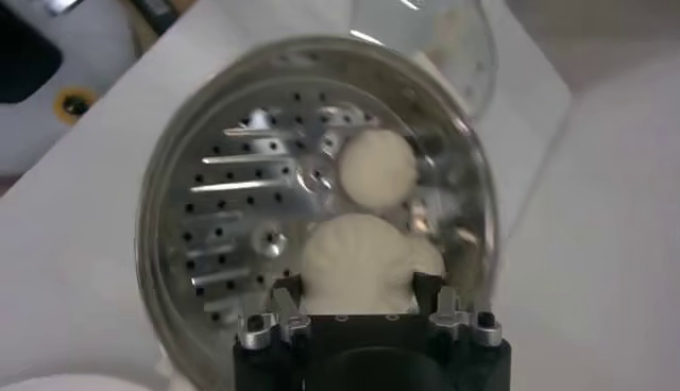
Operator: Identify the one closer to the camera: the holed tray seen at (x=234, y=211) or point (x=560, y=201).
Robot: holed tray seen at (x=234, y=211)
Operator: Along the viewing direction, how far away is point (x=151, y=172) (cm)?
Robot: 21.3
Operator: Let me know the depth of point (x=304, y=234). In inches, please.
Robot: 12.6
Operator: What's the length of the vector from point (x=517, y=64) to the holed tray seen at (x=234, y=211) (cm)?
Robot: 60.7
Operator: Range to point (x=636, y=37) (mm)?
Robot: 715
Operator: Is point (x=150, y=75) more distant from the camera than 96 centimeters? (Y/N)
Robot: N
